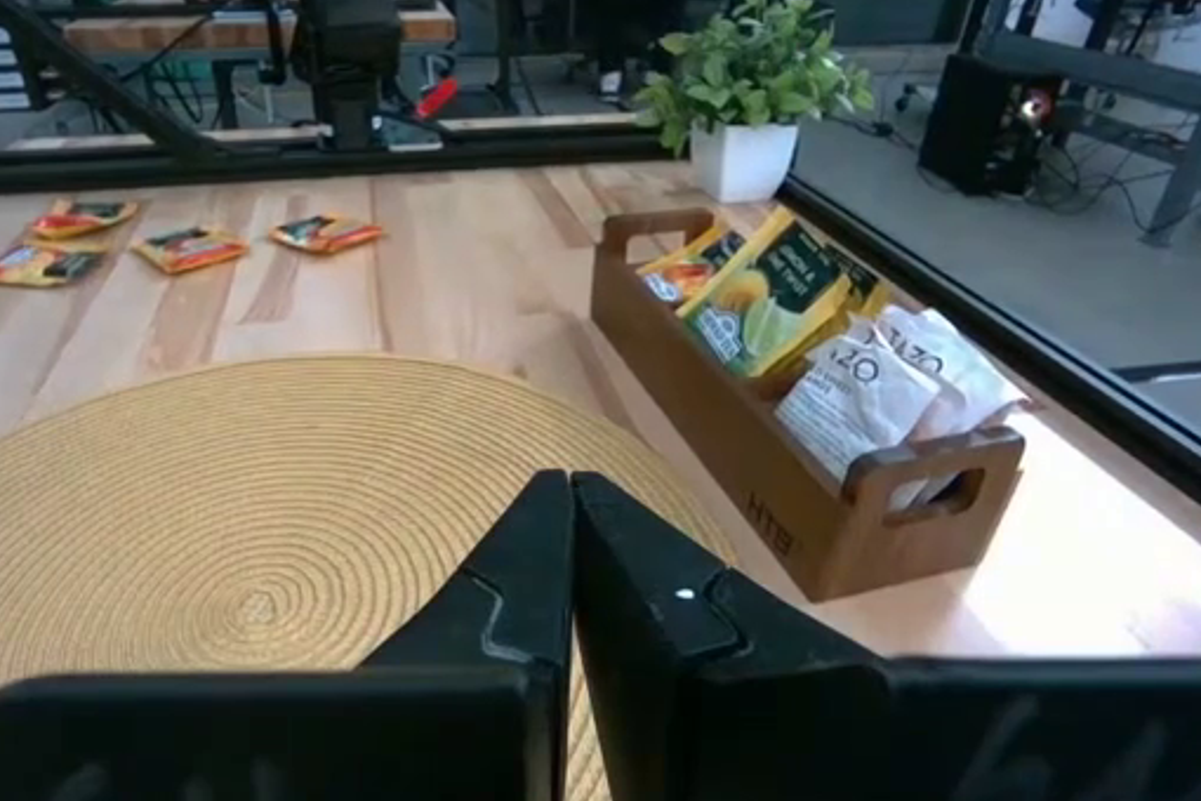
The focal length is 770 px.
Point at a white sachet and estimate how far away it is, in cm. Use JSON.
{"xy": [851, 411], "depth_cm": 29.0}
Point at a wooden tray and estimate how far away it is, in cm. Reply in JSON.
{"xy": [851, 550], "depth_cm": 28.1}
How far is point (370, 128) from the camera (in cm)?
71.8
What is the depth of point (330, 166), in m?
0.72
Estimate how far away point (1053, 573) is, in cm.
30.1
